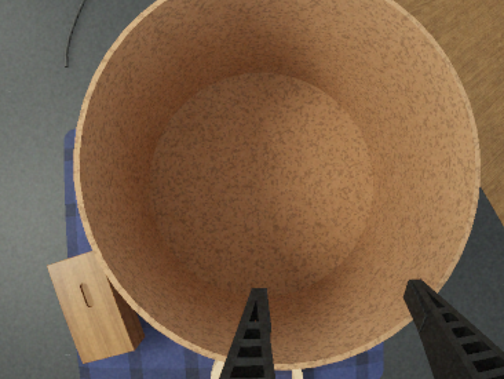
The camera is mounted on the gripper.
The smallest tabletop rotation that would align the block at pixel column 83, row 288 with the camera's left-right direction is 70 deg.
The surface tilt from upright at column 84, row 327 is 90 deg.
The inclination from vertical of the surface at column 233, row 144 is 90 deg.
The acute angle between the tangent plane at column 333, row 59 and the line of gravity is 1 deg.
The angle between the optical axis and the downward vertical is 4 deg.
